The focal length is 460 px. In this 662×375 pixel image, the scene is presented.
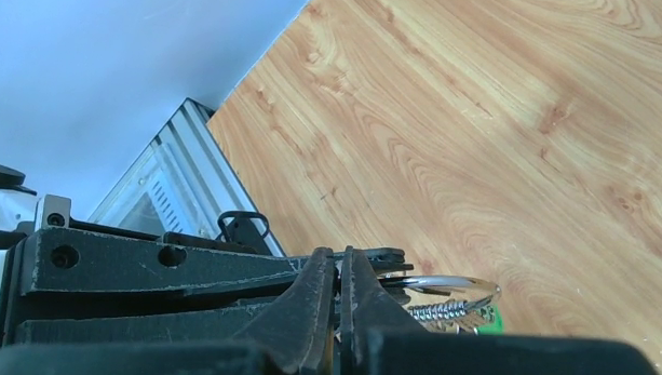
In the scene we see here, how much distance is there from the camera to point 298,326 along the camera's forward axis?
0.274 ft

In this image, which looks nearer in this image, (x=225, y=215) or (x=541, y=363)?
(x=541, y=363)

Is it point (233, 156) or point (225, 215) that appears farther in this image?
point (233, 156)

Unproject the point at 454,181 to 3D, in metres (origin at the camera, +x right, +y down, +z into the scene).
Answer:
(0.114, -0.006, 0.428)

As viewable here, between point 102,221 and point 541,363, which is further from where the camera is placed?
point 102,221

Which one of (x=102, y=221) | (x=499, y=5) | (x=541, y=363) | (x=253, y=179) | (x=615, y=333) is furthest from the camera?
(x=102, y=221)

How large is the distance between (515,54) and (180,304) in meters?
0.383

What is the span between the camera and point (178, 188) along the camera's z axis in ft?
2.051

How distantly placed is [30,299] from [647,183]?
39.4cm

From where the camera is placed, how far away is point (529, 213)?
38.7cm

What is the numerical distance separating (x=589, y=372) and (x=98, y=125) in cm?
67.7

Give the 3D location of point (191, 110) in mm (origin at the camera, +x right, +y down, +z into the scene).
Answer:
(-193, -106, 648)

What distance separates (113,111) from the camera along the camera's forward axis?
0.617 metres

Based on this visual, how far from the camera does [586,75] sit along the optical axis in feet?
1.273

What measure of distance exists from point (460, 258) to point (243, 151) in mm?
301

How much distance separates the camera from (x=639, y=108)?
1.184 feet

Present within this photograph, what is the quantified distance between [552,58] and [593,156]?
3.78 inches

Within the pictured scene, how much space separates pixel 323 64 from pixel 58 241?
43.5 centimetres

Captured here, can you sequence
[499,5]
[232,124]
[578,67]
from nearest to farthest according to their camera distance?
[578,67] → [499,5] → [232,124]

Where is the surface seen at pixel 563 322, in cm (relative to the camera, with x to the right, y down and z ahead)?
(18.2, 10.6, 35.5)

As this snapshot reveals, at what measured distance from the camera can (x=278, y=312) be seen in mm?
91

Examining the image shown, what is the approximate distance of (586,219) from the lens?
363mm

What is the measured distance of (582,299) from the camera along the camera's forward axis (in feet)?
1.155
